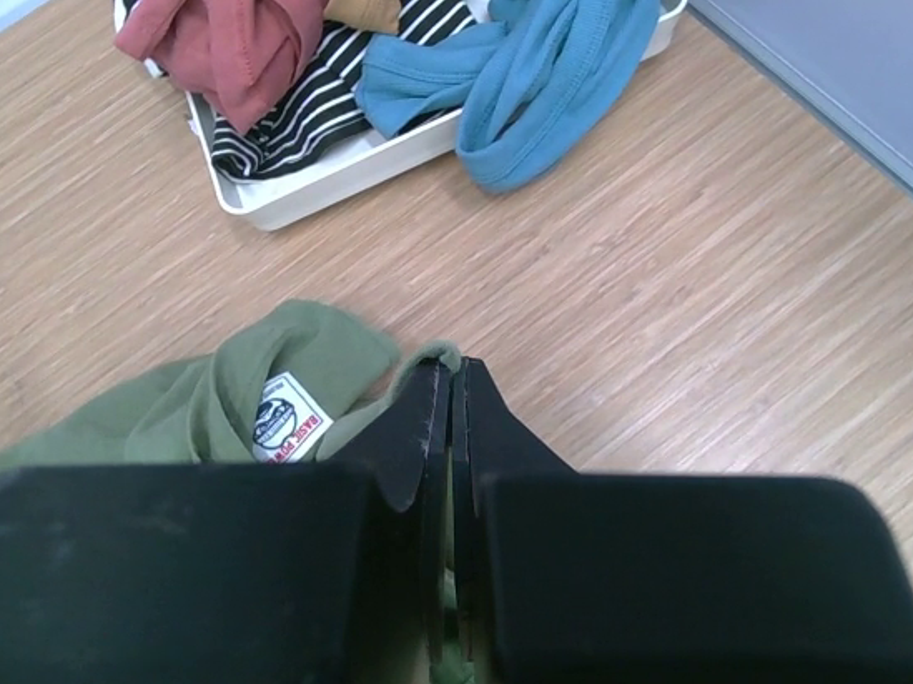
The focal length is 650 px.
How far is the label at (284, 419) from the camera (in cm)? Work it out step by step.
True size: about 3.9 cm
Endpoints: (253, 450), (309, 395)
Size in pixels = sqrt((309 - 253)^2 + (450 - 395)^2) = 78 px
Distance = focal length * true size / size in pixels = 650 * 3.9 / 78 = 32.5 cm
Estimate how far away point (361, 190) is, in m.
0.390
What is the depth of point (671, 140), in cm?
38.7
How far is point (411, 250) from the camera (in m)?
0.390
